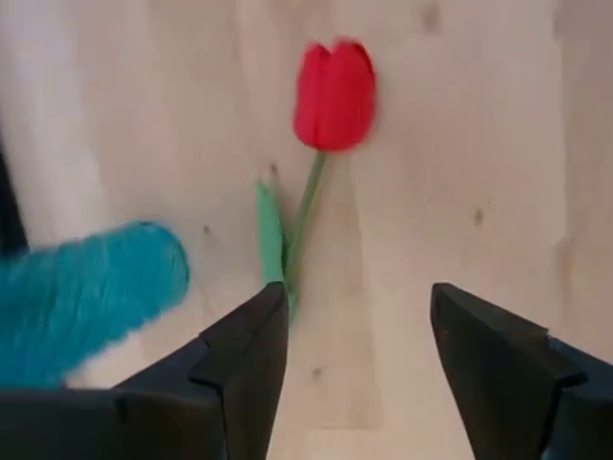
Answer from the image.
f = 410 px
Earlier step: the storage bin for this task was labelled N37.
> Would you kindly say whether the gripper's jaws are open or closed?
The gripper's jaws are open.
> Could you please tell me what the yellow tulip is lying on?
The tulip is actually red, and it is lying on a pale wooden surface.
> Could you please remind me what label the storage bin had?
N37
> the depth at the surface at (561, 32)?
0.158 metres
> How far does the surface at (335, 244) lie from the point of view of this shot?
0.204 metres
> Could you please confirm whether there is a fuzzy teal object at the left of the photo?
Yes, there is.
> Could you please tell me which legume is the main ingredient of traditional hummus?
Chickpeas
